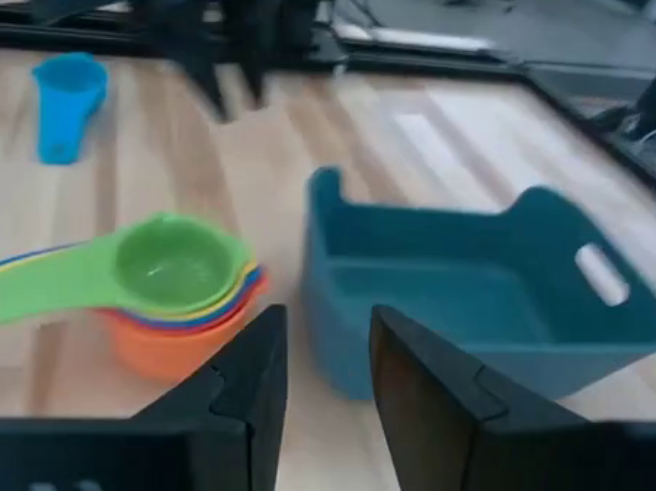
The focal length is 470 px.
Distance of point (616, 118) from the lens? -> 65 centimeters
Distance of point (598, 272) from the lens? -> 34 centimeters
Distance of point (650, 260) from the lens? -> 47 centimeters
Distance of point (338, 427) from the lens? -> 26 centimeters
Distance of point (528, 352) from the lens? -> 24 centimeters
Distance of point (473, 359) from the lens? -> 8 centimeters
